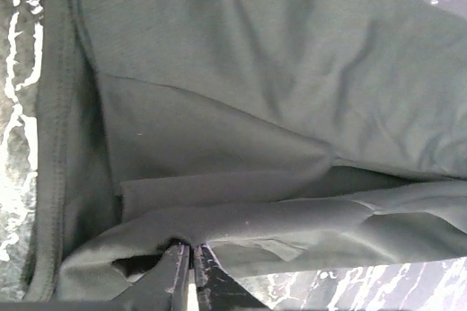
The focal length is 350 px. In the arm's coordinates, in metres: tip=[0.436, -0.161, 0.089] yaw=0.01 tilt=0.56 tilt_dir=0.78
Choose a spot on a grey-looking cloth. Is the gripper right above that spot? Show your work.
Grey-looking cloth: at (291, 126)
Where the gripper would land: (142, 181)
Gap right in the image ≈ 0.105 m
Gap up in the image ≈ 0.023 m
Image right, in the arm's axes = (cos(yaw), sin(yaw)) = (cos(0.01), sin(0.01)) = (1.000, 0.010)
Image up, in the arm's axes = (-sin(yaw), cos(yaw)) = (-0.010, 1.000)
Move = gap right · image right + gap up · image up = 0.105 · (1.000, 0.010) + 0.023 · (-0.010, 1.000) = (0.105, 0.024) m
Goal = tip + move = (0.436, -0.161) + (0.105, 0.024) = (0.541, -0.137) m
Length of the move = √(0.105² + 0.024²) = 0.108 m
Lined up (within 0.02 m)? 0.108 ≥ 0.02, so no
